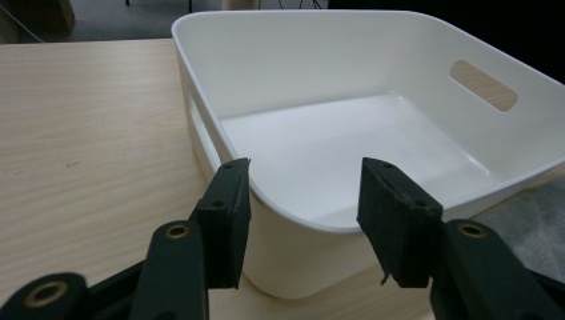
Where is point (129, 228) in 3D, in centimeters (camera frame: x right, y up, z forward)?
(-10.1, -4.5, 18.9)

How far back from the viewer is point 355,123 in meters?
0.313

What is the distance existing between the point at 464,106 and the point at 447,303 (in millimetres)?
291

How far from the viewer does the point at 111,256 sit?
176mm

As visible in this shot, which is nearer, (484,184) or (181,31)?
(181,31)

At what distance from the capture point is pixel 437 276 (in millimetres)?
69

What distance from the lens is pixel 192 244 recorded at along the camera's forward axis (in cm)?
6.3

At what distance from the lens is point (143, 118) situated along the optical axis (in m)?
0.263

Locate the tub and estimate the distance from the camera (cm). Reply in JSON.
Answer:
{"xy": [320, 74], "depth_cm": 30.6}

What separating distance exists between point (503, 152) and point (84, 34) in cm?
203.7

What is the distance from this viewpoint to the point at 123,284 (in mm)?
63

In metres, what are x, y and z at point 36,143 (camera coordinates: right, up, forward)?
(-0.192, 0.013, 0.223)

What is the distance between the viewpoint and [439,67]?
313mm

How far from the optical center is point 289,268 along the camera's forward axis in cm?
12.5

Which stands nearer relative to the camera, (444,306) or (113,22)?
(444,306)

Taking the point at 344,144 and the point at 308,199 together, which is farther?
the point at 344,144

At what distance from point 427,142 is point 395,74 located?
0.307 feet

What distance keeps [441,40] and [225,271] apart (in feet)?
1.096
